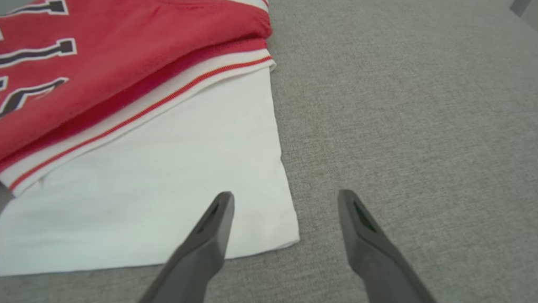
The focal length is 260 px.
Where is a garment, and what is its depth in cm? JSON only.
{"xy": [110, 211], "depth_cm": 11.9}
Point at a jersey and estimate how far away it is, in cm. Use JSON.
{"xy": [50, 67], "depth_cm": 15.9}
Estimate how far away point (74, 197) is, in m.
0.119
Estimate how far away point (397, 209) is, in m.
0.130
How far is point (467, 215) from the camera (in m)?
0.130
